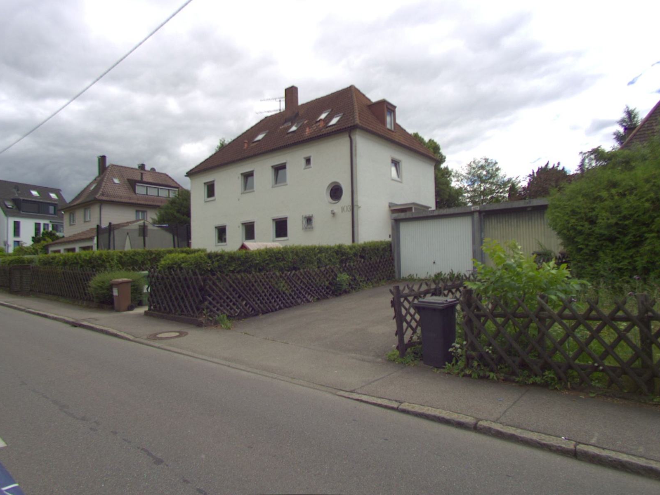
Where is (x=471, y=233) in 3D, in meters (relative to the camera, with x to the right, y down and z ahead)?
(4.73, -0.45, 14.20)

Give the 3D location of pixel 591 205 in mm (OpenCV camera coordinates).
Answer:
(5065, -791, 8347)

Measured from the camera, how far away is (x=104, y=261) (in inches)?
505

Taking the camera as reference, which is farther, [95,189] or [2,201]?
[2,201]

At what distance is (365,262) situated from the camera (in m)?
14.5

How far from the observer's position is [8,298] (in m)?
16.6

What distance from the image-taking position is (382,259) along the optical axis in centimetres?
1519

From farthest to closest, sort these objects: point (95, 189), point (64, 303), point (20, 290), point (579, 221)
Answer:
point (95, 189), point (20, 290), point (64, 303), point (579, 221)

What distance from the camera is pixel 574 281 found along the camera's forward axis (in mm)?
5436

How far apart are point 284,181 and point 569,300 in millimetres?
20943

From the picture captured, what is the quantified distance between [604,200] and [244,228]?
1833 cm

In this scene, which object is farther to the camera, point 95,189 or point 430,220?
point 95,189

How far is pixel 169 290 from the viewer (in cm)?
977

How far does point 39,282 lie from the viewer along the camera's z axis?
15836 mm

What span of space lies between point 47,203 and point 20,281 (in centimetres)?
5622

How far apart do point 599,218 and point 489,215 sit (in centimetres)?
563

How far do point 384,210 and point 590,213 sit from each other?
1250 cm

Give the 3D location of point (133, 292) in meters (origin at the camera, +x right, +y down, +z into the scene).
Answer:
(-5.97, 1.34, 12.17)

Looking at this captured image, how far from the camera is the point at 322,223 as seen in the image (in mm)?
19802

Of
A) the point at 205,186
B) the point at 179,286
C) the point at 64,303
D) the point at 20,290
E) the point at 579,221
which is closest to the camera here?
the point at 579,221

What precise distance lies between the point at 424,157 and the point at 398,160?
298 centimetres

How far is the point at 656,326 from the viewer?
420 centimetres

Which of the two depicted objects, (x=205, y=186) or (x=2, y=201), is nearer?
(x=205, y=186)
